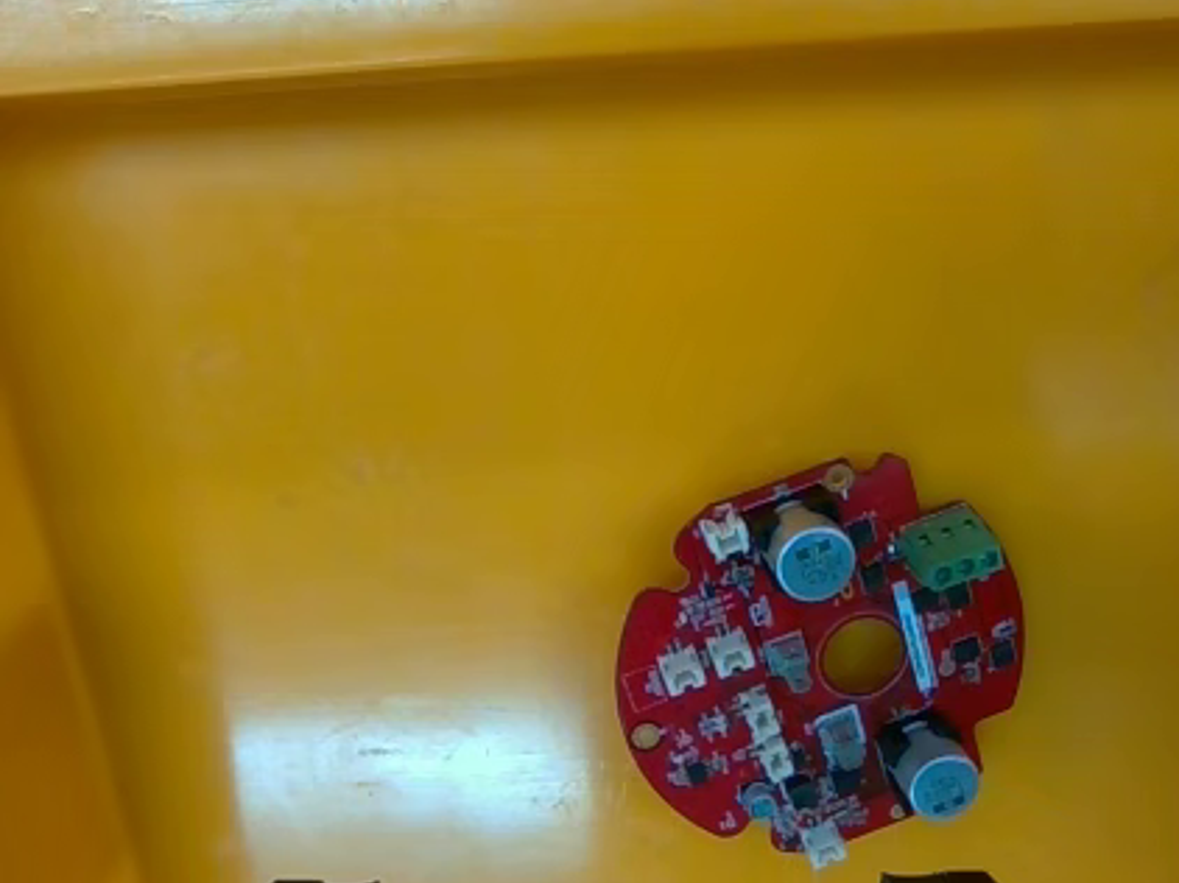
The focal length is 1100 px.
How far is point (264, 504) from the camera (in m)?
0.234
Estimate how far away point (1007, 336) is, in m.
0.222
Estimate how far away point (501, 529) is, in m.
0.235
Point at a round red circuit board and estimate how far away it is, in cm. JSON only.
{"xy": [752, 683], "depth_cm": 23.2}
